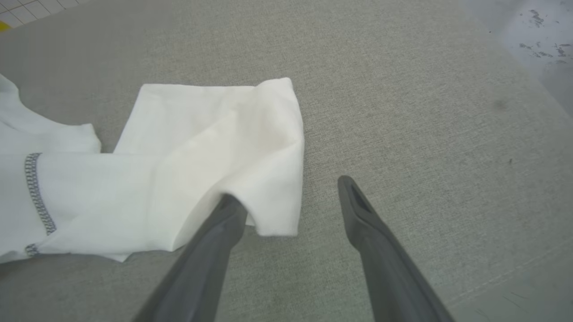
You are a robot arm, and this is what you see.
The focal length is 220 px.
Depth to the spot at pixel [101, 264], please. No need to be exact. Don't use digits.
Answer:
fourteen centimetres
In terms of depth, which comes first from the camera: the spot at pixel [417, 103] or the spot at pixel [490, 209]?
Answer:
the spot at pixel [490, 209]
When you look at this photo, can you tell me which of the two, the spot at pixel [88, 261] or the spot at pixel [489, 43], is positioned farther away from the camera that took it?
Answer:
the spot at pixel [489, 43]
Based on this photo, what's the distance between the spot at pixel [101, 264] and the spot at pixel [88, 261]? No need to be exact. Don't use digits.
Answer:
one centimetre
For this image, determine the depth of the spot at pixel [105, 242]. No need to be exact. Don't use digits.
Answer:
thirteen centimetres
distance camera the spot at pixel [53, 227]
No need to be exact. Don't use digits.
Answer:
fourteen centimetres
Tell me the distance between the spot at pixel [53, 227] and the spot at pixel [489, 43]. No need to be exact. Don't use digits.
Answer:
thirty-nine centimetres
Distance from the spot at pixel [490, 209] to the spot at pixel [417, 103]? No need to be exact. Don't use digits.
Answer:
nine centimetres
